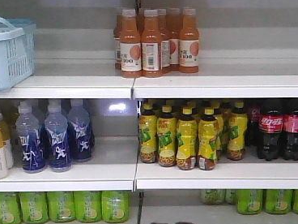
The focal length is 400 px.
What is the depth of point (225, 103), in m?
1.349
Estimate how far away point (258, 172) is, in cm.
130.7
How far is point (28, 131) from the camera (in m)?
1.255
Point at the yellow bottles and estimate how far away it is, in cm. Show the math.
Location: (189, 136)
Edges: (185, 170), (188, 106)
Apparent size = sqrt((188 - 185)^2 + (170 - 106)^2) = 64 px
Actual size: about 20.9 cm
Distance from the camera = focal length * actual size / apparent size = 400 * 20.9 / 64 = 130.6 cm
